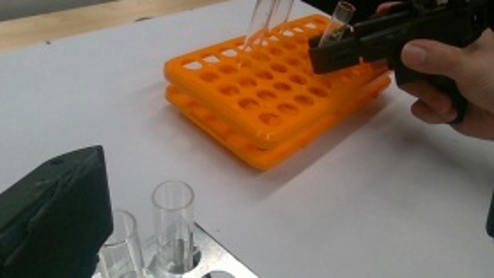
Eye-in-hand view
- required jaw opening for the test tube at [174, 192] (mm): 13
